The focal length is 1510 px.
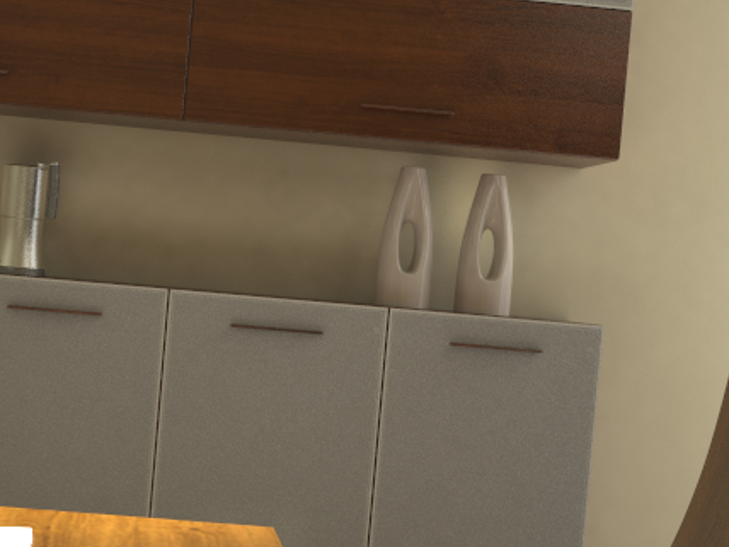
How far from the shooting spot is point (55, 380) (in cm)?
386

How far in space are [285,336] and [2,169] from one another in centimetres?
95

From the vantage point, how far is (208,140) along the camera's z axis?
14.0ft

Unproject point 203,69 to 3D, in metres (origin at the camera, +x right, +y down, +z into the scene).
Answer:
(-0.42, -0.53, 3.92)

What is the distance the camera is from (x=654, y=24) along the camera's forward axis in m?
4.44

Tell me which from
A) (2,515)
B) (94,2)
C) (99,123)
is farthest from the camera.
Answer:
(99,123)

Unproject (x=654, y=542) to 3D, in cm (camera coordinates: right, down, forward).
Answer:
(84, 78, 445)

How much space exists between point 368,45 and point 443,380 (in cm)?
90

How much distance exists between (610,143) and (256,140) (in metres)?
0.98

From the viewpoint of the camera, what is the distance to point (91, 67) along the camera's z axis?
3.87m

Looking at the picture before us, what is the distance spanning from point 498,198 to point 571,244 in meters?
0.35

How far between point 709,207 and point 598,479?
2.78ft

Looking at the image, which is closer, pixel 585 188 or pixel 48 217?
pixel 48 217

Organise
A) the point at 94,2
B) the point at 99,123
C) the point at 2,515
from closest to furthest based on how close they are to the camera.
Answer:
the point at 2,515, the point at 94,2, the point at 99,123

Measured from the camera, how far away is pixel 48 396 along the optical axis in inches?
152

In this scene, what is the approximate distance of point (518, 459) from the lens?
4.04 m

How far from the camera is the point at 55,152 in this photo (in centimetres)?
419

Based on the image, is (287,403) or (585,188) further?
(585,188)

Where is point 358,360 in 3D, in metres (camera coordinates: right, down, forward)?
(-0.02, 0.23, 3.98)

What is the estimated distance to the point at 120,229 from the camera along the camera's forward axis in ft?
13.9

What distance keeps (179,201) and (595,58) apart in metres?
1.20

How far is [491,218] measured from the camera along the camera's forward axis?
4.19 m

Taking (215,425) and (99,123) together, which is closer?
(215,425)
